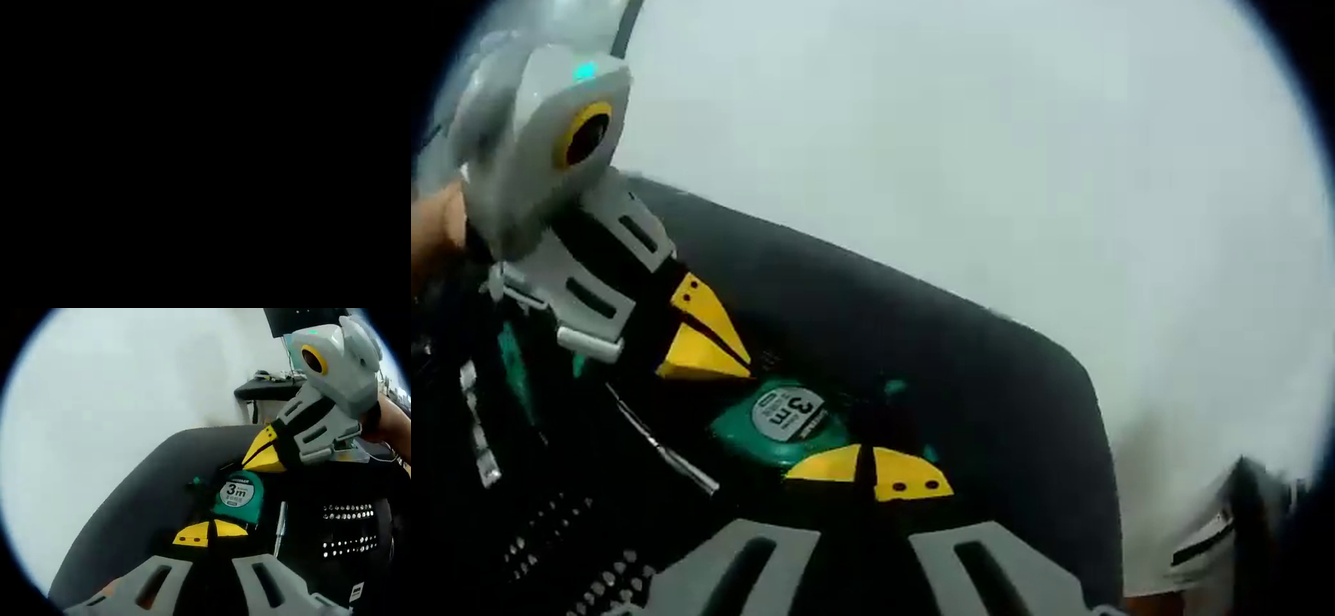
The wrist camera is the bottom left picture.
1. Which is nearer to the camera, would you say: the black toolbox near (161, 493) or the green tape measure near (238, 495)?
The green tape measure.
2. Judging from the image, how far is the spot at (178, 515) from the green tape measure near (238, 495), in cm?
8.0 cm.
3. Check whether the distance from the camera to the spot at (219, 349) is below 30 cm.
No.
